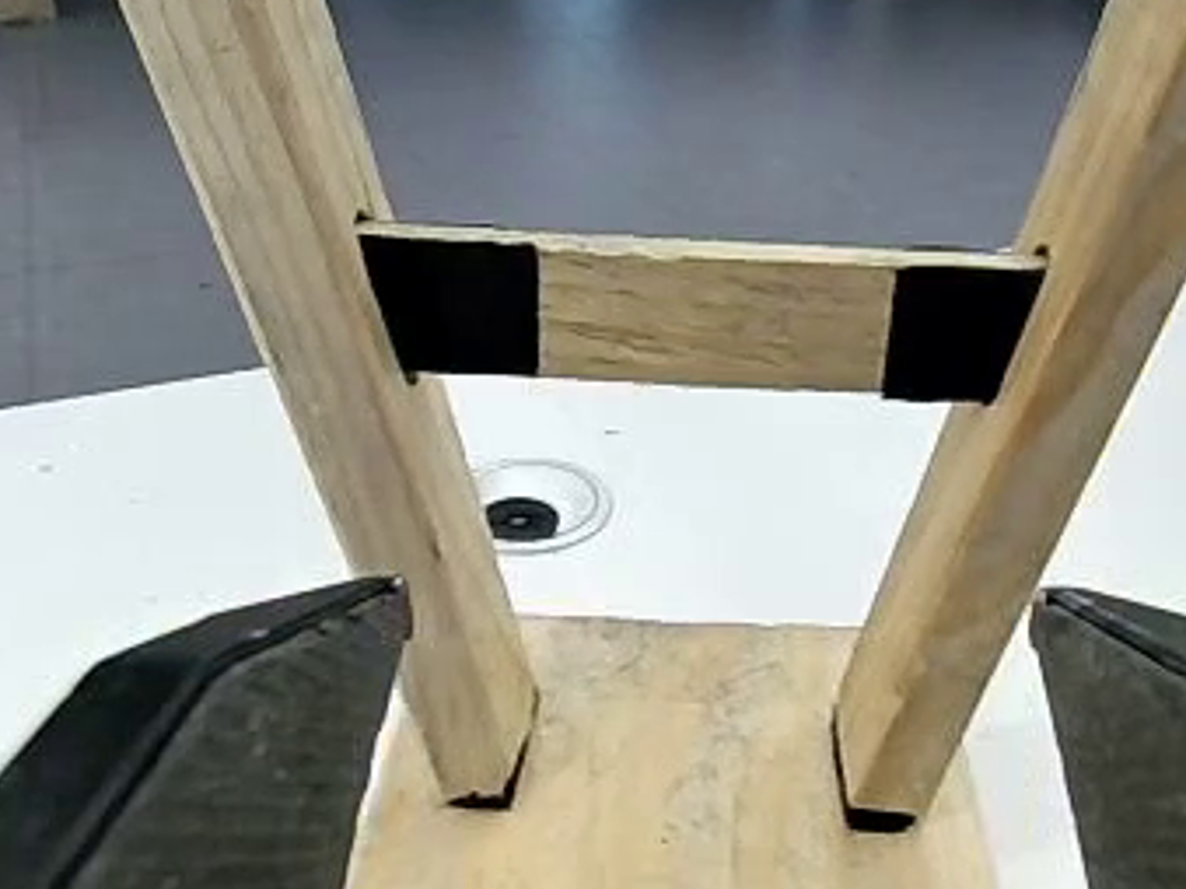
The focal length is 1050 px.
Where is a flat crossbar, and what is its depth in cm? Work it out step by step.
Position in the image: (708, 316)
Edges: (379, 300), (1019, 330)
Apparent span = sqrt((1019 - 379)^2 + (330 - 300)^2) = 641 px
True span ≈ 9.6 cm
Distance = focal length * true span / apparent span = 1050 * 9.6 / 641 = 15.7 cm
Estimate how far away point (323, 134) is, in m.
0.145
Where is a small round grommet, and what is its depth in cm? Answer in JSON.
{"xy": [526, 519], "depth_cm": 35.8}
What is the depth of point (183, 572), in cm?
32.2
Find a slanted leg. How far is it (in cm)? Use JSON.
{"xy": [1166, 127], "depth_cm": 13.3}
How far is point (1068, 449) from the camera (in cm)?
16.5
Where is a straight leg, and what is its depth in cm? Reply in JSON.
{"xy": [260, 127], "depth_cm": 13.9}
